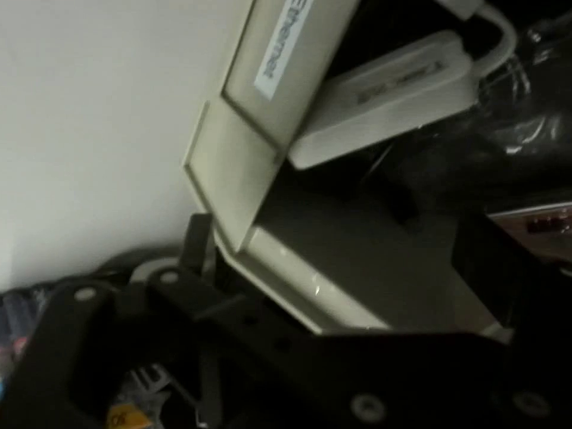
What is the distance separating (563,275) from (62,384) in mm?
112

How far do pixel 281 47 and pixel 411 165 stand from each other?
4.79 inches

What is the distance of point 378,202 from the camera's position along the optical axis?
0.904 ft

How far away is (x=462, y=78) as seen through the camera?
0.495ft

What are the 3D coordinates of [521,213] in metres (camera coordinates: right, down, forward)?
(0.135, -0.001, 0.259)

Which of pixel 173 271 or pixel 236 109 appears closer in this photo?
pixel 173 271

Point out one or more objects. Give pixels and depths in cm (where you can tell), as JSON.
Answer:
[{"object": "grey bin", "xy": [235, 173], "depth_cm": 19.3}, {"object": "white extension cable", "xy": [389, 98]}]

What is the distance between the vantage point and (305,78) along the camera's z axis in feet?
0.52

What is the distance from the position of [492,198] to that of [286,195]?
0.13 m

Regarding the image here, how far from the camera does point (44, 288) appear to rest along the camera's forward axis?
272 millimetres

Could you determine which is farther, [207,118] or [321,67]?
[207,118]

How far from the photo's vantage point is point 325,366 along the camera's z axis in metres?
0.08

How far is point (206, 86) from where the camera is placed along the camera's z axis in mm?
221

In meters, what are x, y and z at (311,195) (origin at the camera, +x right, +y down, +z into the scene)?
(0.014, -0.011, 0.241)

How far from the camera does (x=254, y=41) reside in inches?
7.20

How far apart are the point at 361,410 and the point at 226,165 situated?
0.484 ft

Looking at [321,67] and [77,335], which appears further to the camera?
[321,67]

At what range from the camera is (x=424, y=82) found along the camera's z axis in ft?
0.51
